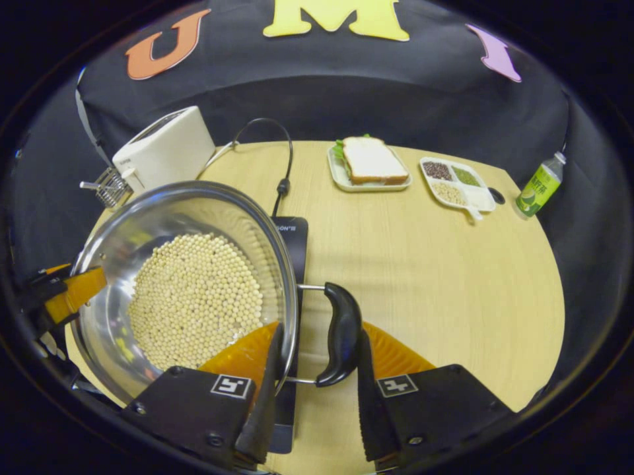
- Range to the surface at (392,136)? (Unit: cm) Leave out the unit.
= 52.3
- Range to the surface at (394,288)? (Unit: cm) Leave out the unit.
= 25.8
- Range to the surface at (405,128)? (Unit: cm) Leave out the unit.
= 49.5
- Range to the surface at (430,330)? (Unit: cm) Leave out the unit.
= 21.9
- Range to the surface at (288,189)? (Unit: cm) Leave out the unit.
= 37.1
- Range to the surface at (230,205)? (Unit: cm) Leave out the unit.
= 17.8
